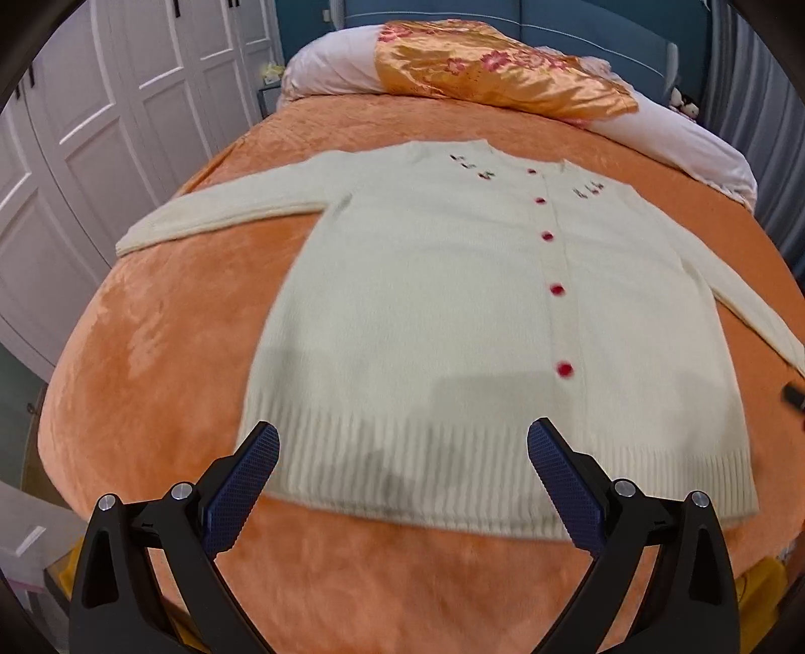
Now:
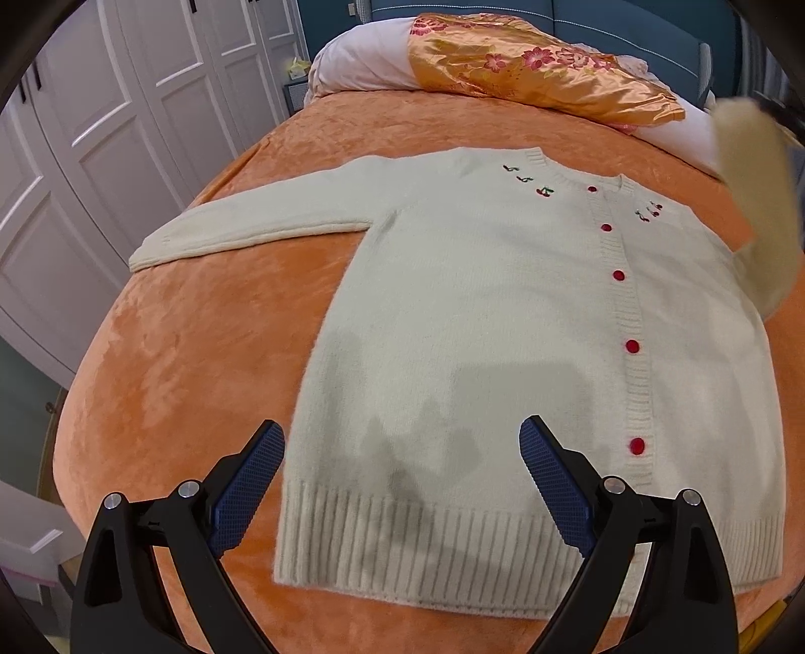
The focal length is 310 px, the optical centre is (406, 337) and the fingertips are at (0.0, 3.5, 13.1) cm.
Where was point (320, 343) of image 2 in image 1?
[283, 294]
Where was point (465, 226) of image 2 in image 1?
[410, 202]
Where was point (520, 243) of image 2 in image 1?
[460, 215]
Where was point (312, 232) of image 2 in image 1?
[280, 213]
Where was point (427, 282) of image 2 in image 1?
[374, 246]
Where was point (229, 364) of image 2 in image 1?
[207, 318]
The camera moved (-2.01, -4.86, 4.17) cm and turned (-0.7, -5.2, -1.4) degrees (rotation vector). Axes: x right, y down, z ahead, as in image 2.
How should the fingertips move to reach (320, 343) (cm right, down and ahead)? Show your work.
In image 1: (283, 294)
Lens distortion: too large to triangulate
Depth ≈ 22.2 cm
Right of the camera ≈ -6.4 cm
Down from the camera ≈ 0.5 cm
From the fingertips = (right, down, depth) − fingertips = (-6.4, 0.5, 22.2) − (0.0, 3.5, 13.1) = (-6.4, -3.0, 9.1) cm
If I closed now, would that point be between the fingertips? no
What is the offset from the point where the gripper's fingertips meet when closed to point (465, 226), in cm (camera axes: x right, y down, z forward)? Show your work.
In image 1: (410, 202)
Lens distortion: too large to triangulate
Depth ≈ 28.7 cm
Right of the camera ≈ 5.8 cm
Down from the camera ≈ -10.9 cm
From the fingertips = (right, down, depth) − fingertips = (5.8, -10.9, 28.7) − (0.0, 3.5, 13.1) = (5.8, -14.4, 15.6) cm
If I closed now, would that point be between the fingertips? no
